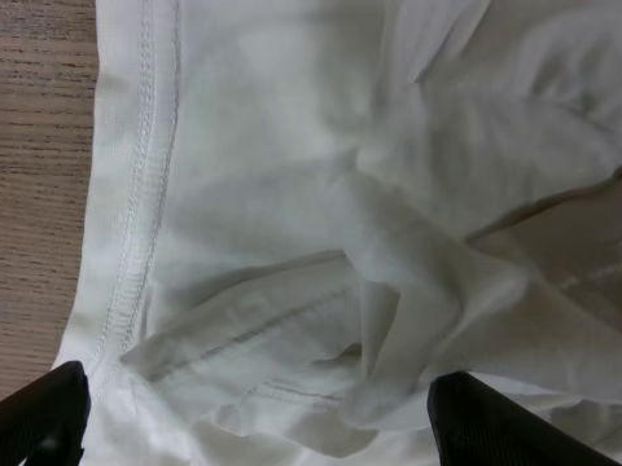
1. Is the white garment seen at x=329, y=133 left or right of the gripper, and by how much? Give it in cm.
right: 1.8 centimeters
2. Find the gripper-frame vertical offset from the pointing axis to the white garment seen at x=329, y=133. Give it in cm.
up: 4.8 centimeters
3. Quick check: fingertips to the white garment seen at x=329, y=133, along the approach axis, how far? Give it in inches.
about 1.4 inches
